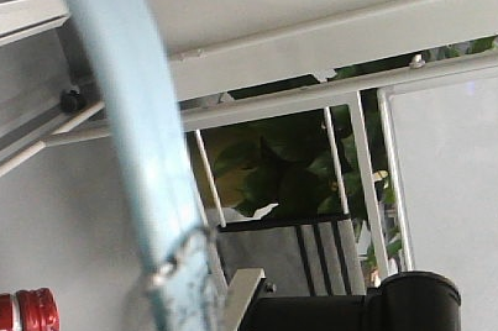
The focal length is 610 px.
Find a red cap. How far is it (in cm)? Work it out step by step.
Location: (37, 303)
Endpoints: (21, 319), (58, 315)
Span in the image = sqrt((58 - 21)^2 + (319 - 315)^2) = 37 px
Actual span ≈ 1.7 cm
Distance from the camera = focal length * actual span / span in the image = 610 * 1.7 / 37 = 28.0 cm
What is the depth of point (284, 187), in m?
1.776
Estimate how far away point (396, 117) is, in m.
1.107
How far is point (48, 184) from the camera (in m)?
1.432
